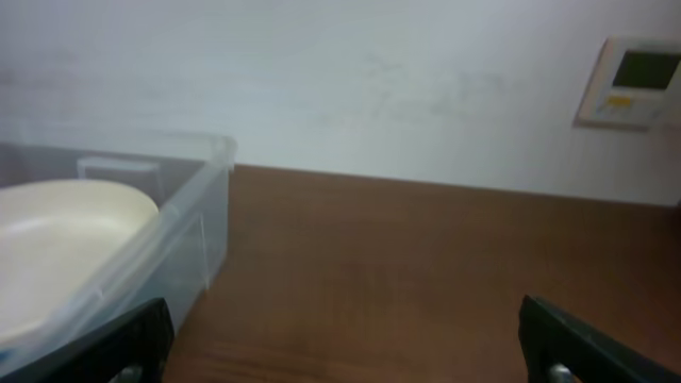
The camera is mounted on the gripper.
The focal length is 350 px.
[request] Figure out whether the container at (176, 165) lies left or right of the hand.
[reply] Left.
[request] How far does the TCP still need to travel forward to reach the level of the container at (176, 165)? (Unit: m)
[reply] 0.29 m.
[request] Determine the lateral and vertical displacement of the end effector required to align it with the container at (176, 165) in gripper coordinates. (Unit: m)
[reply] 0.18 m to the left, 0.06 m down.
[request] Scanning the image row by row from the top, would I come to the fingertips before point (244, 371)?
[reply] Yes.
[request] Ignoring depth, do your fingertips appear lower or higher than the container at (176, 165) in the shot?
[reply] Lower.
